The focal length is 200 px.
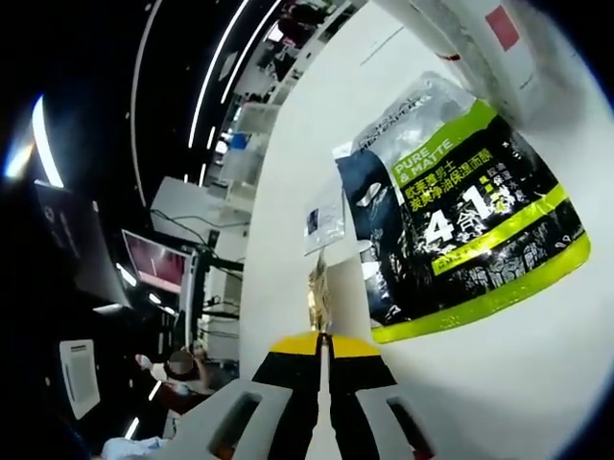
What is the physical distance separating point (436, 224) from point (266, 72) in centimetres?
578.3

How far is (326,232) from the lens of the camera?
177mm

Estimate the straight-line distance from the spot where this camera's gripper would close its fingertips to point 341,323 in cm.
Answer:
0.6

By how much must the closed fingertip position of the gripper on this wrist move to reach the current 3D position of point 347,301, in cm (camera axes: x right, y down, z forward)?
(0.7, -1.4, 0.5)

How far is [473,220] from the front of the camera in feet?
0.223

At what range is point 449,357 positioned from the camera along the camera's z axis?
6.4cm

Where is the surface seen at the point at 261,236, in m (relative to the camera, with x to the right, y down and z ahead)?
(-0.114, -0.008, 0.381)

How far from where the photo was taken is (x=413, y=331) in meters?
0.083

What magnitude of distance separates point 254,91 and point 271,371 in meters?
5.914

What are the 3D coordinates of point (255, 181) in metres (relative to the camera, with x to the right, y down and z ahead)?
(-0.784, -0.714, 2.303)

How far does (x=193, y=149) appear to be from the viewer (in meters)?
4.152

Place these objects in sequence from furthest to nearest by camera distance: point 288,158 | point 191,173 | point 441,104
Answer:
point 191,173
point 288,158
point 441,104

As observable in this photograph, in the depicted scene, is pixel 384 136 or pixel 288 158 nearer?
pixel 384 136

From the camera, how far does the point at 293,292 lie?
20.6 centimetres

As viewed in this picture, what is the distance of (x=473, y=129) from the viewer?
2.70 inches

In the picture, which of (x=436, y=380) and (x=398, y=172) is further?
(x=398, y=172)

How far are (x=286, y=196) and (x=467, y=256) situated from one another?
0.889ft

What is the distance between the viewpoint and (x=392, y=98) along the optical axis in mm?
135

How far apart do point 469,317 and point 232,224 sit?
4.188 metres

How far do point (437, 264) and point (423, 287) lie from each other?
0.043 feet

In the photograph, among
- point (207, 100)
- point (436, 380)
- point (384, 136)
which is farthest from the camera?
point (207, 100)

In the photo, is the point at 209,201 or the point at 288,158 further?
the point at 209,201

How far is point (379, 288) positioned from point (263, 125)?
1.882m

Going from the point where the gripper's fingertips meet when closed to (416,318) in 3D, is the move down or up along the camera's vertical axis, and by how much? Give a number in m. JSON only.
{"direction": "up", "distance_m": 0.018}

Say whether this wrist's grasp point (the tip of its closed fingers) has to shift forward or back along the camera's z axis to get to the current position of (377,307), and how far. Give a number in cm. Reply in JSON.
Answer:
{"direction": "back", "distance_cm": 2.1}

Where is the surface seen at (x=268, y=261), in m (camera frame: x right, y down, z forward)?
(-0.080, 0.032, 0.303)

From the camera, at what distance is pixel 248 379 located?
0.281 meters
